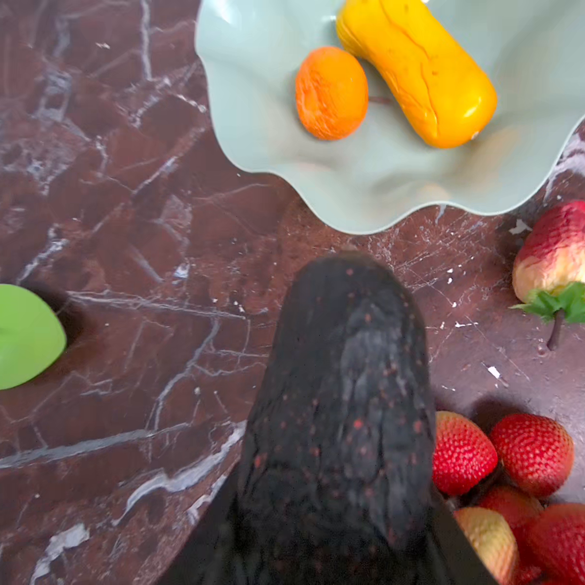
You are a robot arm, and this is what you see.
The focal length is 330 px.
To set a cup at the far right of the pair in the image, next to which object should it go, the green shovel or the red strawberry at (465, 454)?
the red strawberry
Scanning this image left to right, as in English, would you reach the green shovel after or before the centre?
before
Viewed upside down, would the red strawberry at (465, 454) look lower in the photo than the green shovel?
no
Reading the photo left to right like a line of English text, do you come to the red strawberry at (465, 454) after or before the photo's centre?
after
